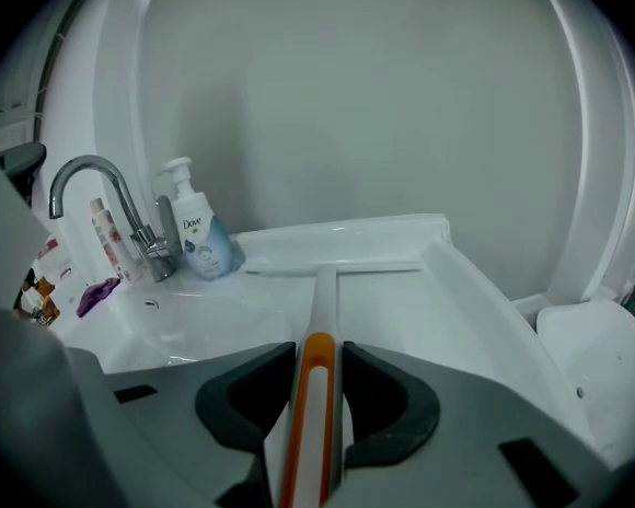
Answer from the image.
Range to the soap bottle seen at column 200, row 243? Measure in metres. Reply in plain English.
The soap bottle seen at column 200, row 243 appears at a camera distance of 0.184 m.
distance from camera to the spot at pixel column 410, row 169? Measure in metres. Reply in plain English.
The range from the camera to the spot at pixel column 410, row 169 is 0.289 m.
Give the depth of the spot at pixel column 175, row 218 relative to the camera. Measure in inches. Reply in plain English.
Relative to the camera, the spot at pixel column 175, row 218 sits at a depth of 6.8 in.
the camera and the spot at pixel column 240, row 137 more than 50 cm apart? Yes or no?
No.
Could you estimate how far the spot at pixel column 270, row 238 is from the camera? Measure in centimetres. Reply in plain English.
The camera is separated from the spot at pixel column 270, row 238 by 22.9 cm.
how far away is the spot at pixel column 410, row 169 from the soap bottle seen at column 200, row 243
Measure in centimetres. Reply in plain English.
The spot at pixel column 410, row 169 lies at a distance from the soap bottle seen at column 200, row 243 of about 38.2 cm.
